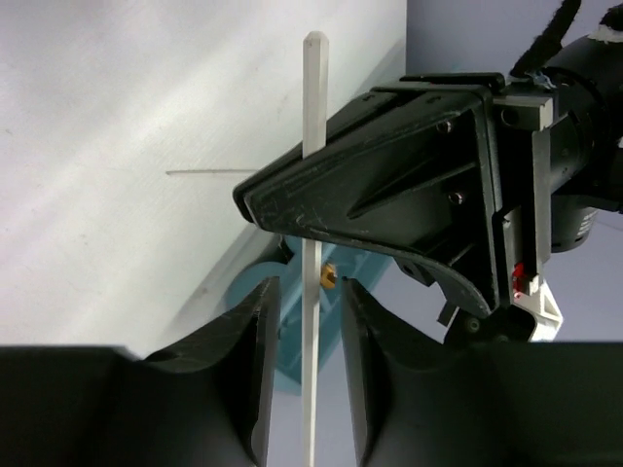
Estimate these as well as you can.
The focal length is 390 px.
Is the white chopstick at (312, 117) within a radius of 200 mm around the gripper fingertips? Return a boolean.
true
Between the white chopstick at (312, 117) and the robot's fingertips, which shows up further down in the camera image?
the robot's fingertips
